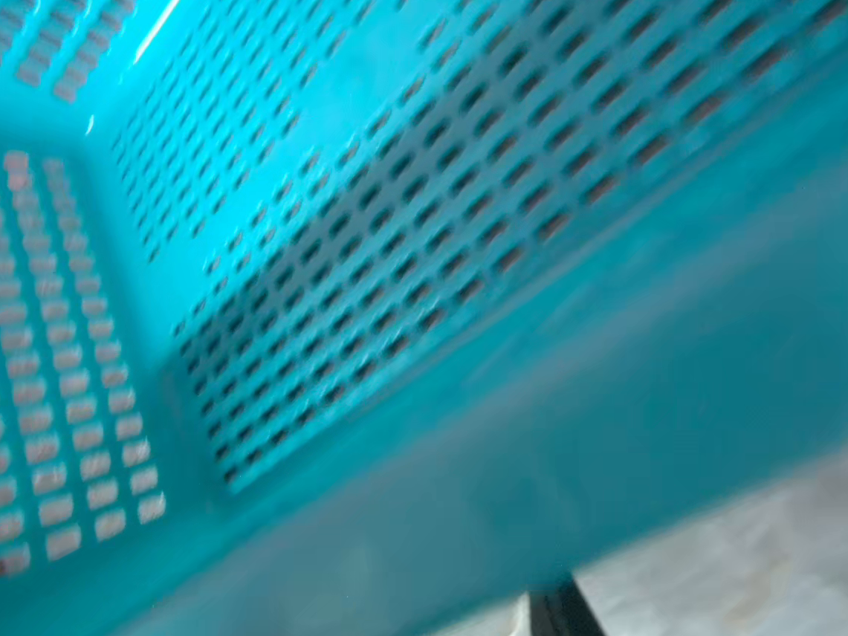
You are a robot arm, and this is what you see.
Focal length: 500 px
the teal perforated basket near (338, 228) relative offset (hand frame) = left 1.6 inches / up 1.1 inches / forward 4.2 inches
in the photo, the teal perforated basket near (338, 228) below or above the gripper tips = above
